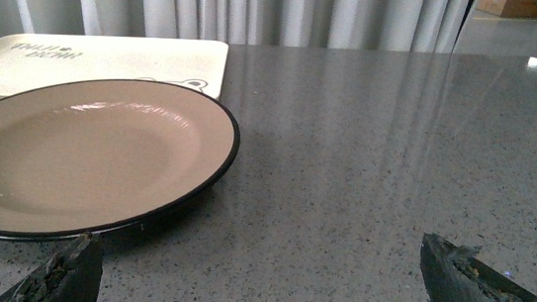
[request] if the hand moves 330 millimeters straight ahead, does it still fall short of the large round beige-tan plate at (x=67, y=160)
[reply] no
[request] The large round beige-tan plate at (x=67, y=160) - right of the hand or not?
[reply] no
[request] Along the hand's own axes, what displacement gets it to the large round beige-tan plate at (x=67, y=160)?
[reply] left: 131 millimeters / down: 91 millimeters / forward: 195 millimeters
